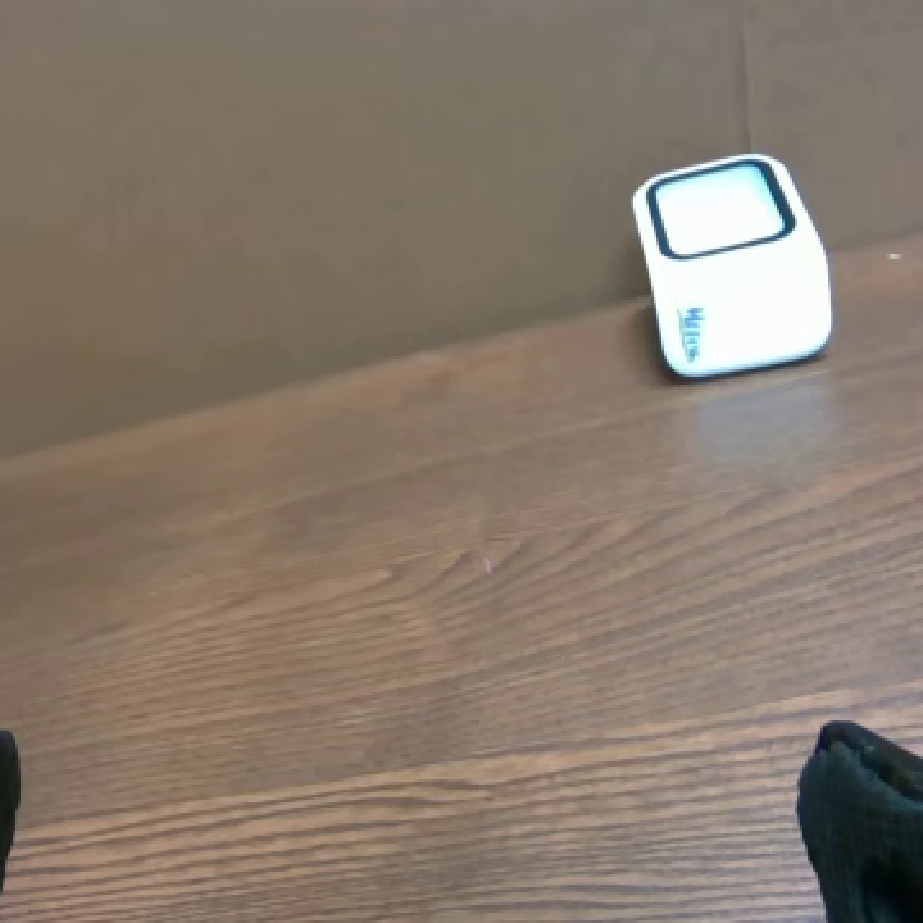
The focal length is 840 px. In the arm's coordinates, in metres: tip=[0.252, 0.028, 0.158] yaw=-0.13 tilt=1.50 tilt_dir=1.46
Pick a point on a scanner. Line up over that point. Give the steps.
Scanner: pixel (731, 265)
Spot straight below the gripper: below the image
Error right in the image ≈ 0.158 m
Error up in the image ≈ 0.373 m
Image right, in the arm's axes = (cos(yaw), sin(yaw)) = (cos(-0.13), sin(-0.13)) = (0.992, -0.130)
Image up, in the arm's axes = (-sin(yaw), cos(yaw)) = (0.130, 0.992)
Move = error right × image right + error up × image up = 0.158 × (0.992, -0.130) + 0.373 × (0.130, 0.992) = (0.205, 0.349) m
Goal = tip + move = (0.252, 0.028) + (0.205, 0.349) = (0.457, 0.377) m
Length of the move = √(0.205² + 0.349²) = 0.405 m
Lined up already (within 0.02 m)? 0.405 ≥ 0.02, so no
